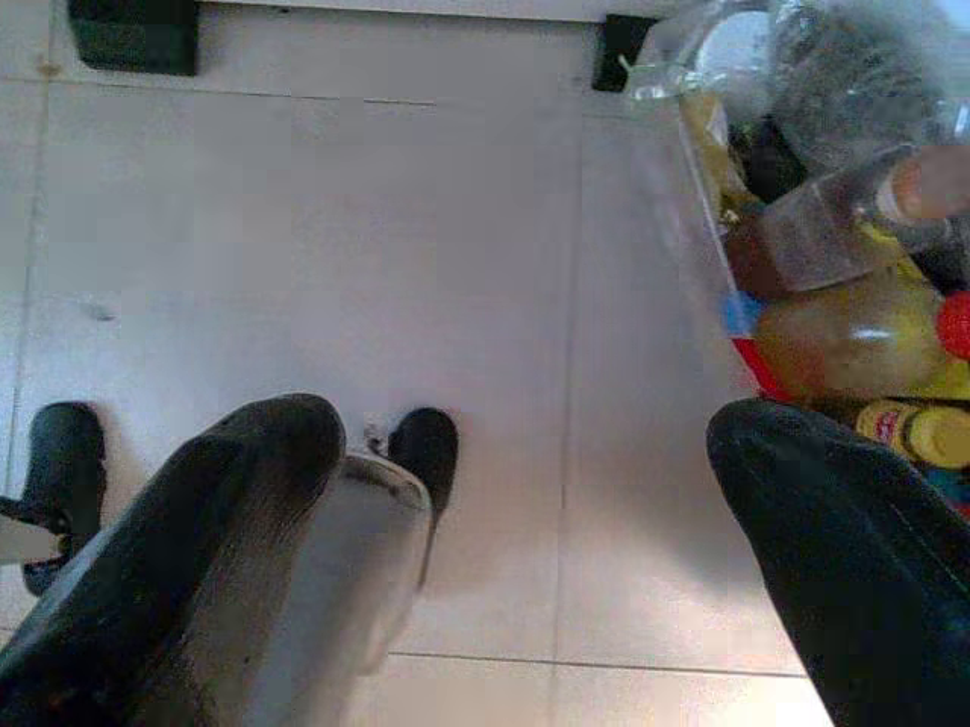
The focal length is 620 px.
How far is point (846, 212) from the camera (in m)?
0.374
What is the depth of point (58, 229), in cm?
65.8
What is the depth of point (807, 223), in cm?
40.3
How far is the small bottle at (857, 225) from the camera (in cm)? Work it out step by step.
Actual size ≈ 6.6 cm
Edge pixels: (837, 173), (874, 270)
Size in the image = √((874 − 837)² + (270 − 173)²) = 104 px
Depth = focal length × actual size ÷ size in the image = 620 × 6.6 ÷ 104 = 39.3 cm
